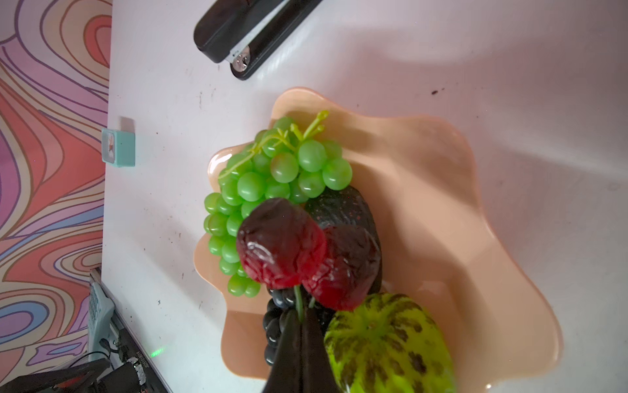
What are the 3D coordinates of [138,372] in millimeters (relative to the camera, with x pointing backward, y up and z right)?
(-449, -337, -333)

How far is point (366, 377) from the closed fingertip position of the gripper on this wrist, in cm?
4.8

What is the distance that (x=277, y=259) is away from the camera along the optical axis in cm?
7.6

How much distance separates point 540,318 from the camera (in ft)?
0.31

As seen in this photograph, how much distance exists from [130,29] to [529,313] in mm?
594

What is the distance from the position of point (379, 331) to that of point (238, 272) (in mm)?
132

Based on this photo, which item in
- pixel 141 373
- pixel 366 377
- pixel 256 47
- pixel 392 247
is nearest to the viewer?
pixel 366 377

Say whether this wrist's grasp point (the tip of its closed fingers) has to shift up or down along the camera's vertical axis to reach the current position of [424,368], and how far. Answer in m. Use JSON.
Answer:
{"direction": "down", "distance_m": 0.027}

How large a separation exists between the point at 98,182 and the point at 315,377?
28.31 inches

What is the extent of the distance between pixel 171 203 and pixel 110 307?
0.37 metres

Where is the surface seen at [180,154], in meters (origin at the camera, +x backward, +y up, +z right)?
(-0.342, 0.060, -0.189)

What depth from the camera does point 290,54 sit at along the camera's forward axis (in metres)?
0.23

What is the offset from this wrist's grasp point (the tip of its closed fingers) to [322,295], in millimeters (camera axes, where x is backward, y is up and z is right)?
(0, 10, 10)

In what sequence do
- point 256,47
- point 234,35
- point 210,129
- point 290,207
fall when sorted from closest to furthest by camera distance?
point 290,207
point 234,35
point 256,47
point 210,129

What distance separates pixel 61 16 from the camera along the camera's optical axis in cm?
41.5

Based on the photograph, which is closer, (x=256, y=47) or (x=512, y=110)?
(x=512, y=110)

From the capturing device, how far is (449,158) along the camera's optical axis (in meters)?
0.11

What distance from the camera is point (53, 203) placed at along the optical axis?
19.75 inches

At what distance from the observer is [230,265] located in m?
0.19

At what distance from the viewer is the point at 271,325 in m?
0.17

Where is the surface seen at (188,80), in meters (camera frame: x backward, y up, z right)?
(-0.316, 0.155, -0.162)

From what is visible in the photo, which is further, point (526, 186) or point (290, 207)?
point (526, 186)

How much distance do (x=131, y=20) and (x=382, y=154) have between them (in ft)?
1.64

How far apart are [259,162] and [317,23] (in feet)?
0.49

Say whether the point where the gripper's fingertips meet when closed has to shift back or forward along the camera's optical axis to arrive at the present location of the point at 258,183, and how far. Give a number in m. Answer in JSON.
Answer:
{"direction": "forward", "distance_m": 0.053}

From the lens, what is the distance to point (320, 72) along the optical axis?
0.693 feet
